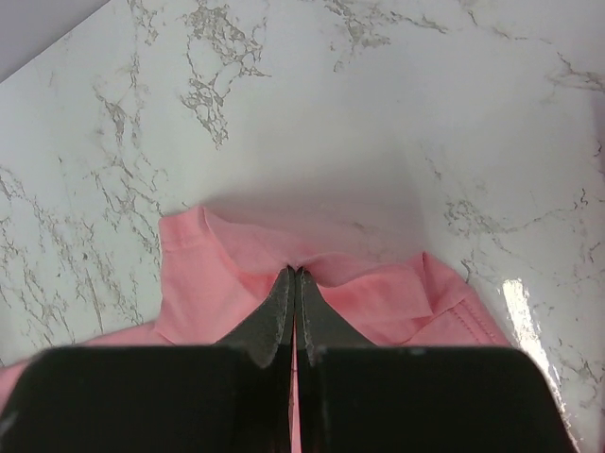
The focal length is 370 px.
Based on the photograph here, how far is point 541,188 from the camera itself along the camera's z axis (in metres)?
0.172

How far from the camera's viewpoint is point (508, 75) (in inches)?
6.91

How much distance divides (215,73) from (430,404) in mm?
247

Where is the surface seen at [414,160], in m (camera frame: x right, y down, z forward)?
(0.060, -0.035, 0.194)

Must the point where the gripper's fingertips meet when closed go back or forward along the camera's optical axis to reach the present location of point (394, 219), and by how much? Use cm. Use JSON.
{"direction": "forward", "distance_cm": 4.9}

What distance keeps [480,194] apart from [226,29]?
183 millimetres

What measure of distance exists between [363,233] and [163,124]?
0.160 meters

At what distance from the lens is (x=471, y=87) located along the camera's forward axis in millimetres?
182

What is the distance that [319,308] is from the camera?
0.338ft

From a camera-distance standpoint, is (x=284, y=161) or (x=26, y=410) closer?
(x=26, y=410)

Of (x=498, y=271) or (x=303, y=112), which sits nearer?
(x=498, y=271)

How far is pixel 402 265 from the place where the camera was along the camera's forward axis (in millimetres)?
195

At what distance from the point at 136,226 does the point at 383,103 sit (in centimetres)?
19.2

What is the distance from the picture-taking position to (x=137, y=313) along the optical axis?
0.273 meters

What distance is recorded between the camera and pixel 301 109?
217 mm

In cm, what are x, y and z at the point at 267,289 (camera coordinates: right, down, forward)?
(-2.0, 3.7, 22.2)

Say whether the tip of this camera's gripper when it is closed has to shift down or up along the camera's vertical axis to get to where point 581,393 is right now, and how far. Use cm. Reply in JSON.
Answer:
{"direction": "down", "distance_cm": 5.6}

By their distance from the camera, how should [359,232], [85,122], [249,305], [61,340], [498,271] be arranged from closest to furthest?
[498,271], [359,232], [249,305], [85,122], [61,340]

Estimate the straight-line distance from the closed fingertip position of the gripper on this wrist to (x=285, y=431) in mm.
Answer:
84

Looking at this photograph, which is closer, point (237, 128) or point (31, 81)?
point (237, 128)

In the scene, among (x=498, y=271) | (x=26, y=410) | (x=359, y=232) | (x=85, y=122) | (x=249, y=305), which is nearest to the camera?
(x=26, y=410)

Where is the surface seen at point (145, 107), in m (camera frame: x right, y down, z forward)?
(-0.111, -0.086, 0.263)

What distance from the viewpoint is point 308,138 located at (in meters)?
0.216

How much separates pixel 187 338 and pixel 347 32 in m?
0.217

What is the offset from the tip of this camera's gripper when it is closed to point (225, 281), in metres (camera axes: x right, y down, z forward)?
(-0.046, 0.014, 0.087)

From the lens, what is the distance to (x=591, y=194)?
16.5 cm

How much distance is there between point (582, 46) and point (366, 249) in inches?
5.35
